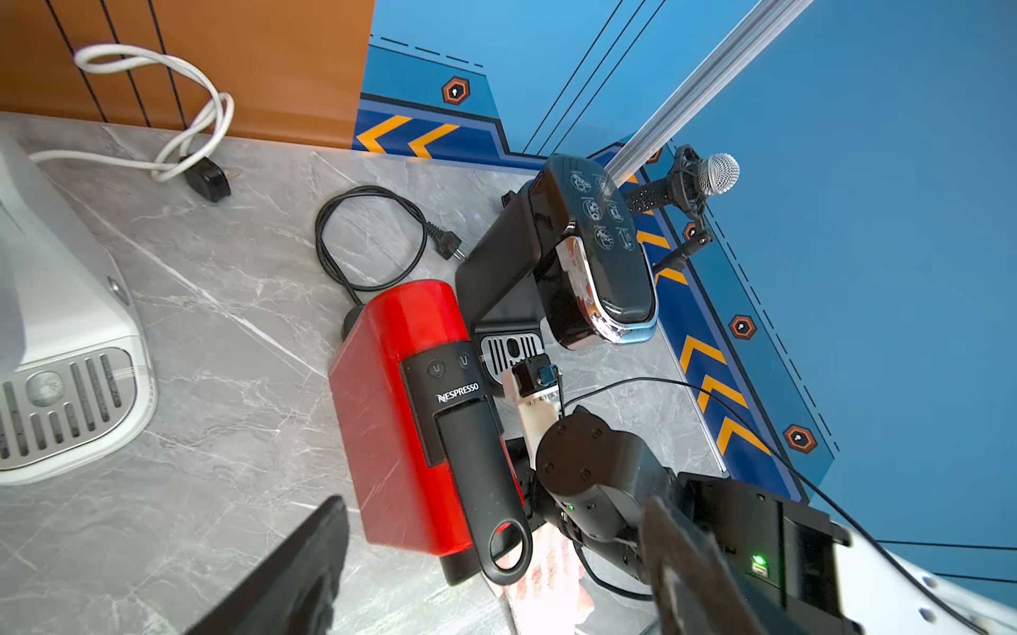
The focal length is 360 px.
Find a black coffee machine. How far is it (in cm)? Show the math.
Location: (556, 263)
Opposite edges: (521, 189), (576, 349)
Size in the image = sqrt((576 - 521)^2 + (349 - 189)^2) = 169 px
Real size ≈ 17.4 cm
Depth = focal length * real size / size in the image = 360 * 17.4 / 169 = 37.1 cm
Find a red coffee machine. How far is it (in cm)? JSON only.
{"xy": [439, 499], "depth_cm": 23.7}
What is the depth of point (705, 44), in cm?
61.8
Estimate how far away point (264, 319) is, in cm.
39.8
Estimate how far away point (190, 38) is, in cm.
37.6
